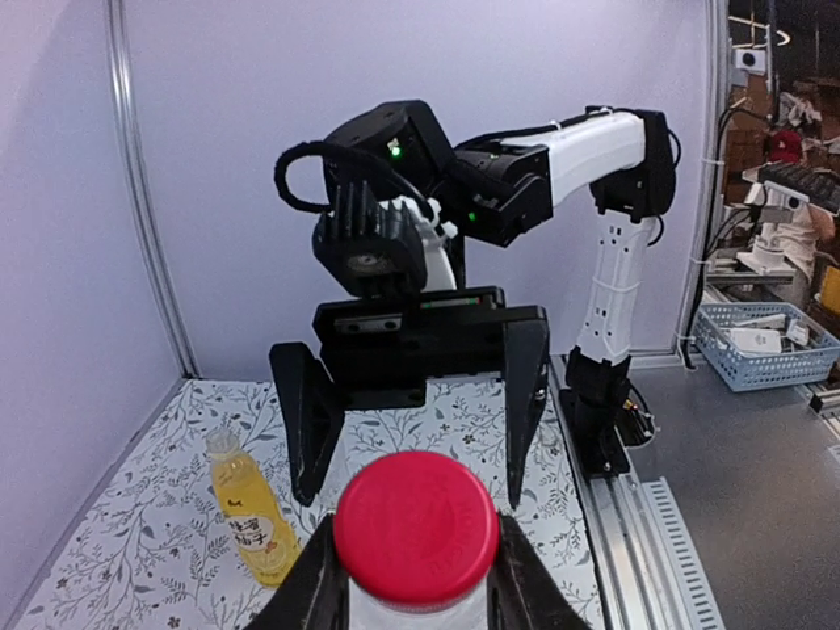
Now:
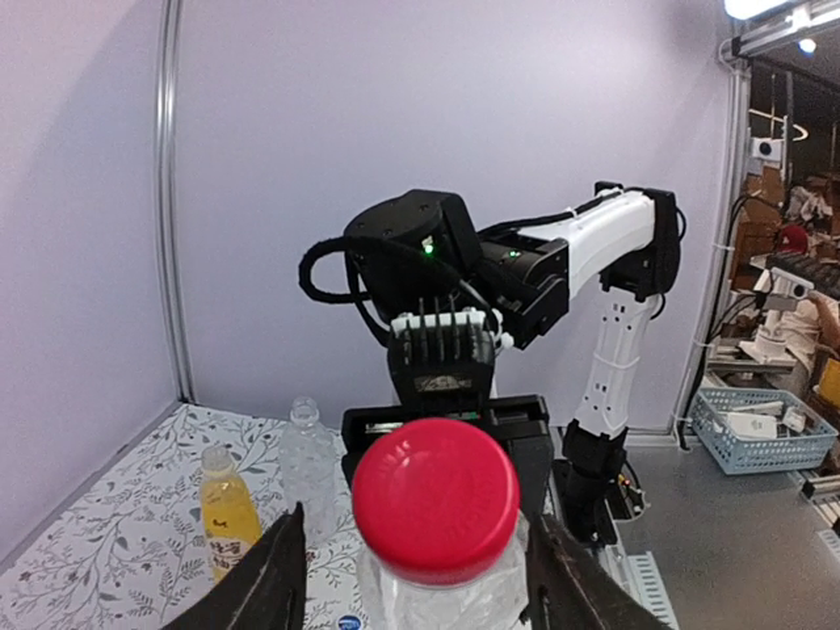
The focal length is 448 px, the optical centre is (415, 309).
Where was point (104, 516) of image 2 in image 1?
[127, 508]
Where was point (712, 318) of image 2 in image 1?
[707, 234]
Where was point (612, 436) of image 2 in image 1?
[614, 362]
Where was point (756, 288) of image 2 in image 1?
[749, 199]
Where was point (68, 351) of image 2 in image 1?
[65, 352]
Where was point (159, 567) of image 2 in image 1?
[186, 550]
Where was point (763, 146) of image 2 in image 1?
[746, 56]
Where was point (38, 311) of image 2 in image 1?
[28, 320]
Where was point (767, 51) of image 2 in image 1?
out of view
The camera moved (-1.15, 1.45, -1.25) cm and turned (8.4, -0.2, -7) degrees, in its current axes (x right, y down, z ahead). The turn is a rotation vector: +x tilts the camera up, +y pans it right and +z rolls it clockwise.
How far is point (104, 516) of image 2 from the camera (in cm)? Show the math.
Match in image 1: (127, 508)
Lens distortion: too large to triangulate
Estimated depth ≈ 49.1 cm
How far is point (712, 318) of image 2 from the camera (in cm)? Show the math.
Match in image 1: (707, 234)
Lens distortion: too large to triangulate
Estimated depth ≈ 70.0 cm
